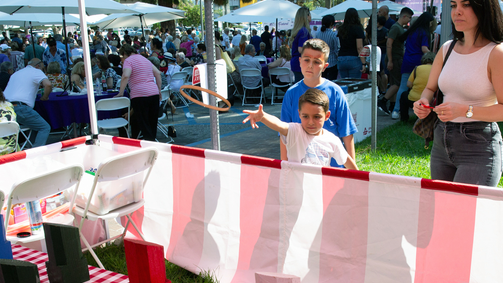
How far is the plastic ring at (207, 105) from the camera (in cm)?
277.1
